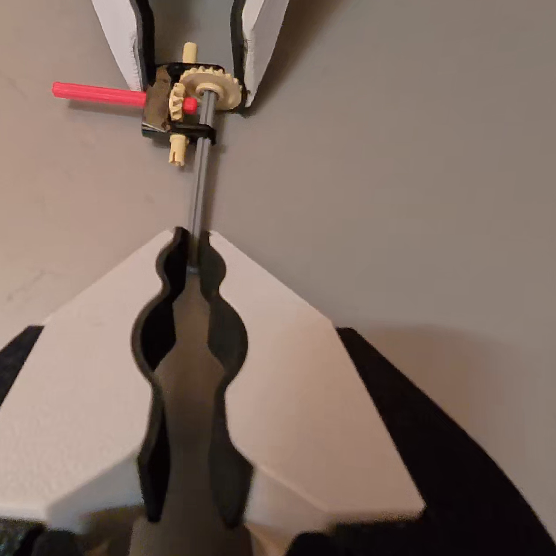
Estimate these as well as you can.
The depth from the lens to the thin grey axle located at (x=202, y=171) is 151 millimetres.
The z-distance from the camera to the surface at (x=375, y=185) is 167 millimetres.
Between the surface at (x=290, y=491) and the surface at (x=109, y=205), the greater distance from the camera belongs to the surface at (x=109, y=205).
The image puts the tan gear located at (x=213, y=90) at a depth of 153 millimetres.
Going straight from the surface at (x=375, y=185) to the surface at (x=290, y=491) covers 120 millimetres.
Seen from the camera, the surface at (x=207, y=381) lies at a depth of 142 millimetres.
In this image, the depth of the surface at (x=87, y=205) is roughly 150 millimetres.
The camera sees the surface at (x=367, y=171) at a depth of 168 millimetres.
